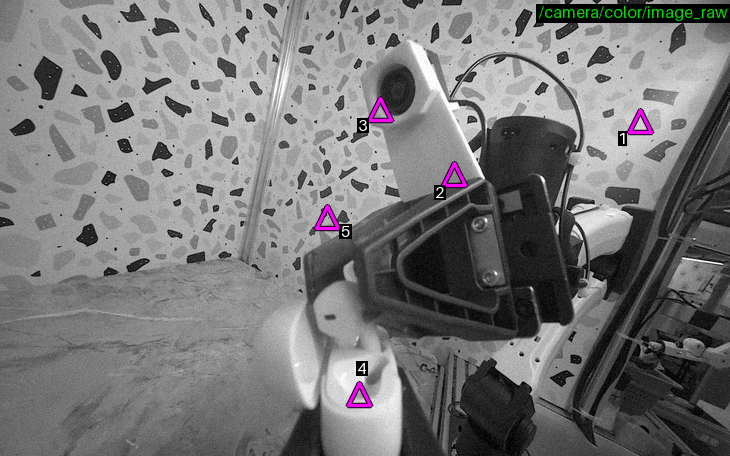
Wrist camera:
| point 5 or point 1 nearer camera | point 1 |
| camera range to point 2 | 5.3 inches |
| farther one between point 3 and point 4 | point 3 |
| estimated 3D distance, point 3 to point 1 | 28.1 inches |
